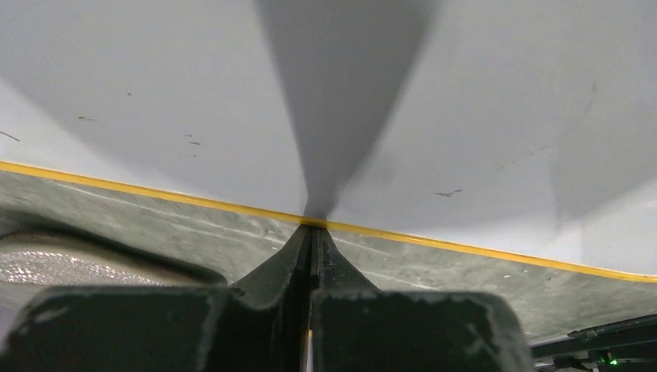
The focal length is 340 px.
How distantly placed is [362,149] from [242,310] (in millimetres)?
77

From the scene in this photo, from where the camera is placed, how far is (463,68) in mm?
82

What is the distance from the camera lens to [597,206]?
125 millimetres

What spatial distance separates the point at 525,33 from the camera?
0.240 feet

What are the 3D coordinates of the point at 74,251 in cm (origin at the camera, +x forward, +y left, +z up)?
(17.7, 13.4, -3.5)

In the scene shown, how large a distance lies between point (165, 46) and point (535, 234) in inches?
6.09

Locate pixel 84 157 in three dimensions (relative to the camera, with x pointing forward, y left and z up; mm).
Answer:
(124, 90, 10)

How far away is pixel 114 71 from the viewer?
0.301 ft

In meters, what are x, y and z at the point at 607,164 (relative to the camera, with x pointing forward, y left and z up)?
(0.105, -0.087, 0.007)

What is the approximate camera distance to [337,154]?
0.364 ft

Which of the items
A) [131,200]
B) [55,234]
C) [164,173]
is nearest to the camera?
[164,173]

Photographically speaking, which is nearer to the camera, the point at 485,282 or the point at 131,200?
the point at 131,200

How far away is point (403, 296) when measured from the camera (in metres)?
0.03

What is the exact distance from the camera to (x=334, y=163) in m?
0.12

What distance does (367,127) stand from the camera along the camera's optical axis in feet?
0.33

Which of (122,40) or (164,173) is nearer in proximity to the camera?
(122,40)

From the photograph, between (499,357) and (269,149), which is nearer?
(499,357)

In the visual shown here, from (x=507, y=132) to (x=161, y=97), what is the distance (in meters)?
0.10

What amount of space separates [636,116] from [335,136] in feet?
0.26

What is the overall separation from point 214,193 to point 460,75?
100 millimetres

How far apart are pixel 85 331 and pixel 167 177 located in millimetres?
108

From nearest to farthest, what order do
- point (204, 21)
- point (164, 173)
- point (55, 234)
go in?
point (204, 21)
point (164, 173)
point (55, 234)

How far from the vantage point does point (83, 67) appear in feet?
0.30
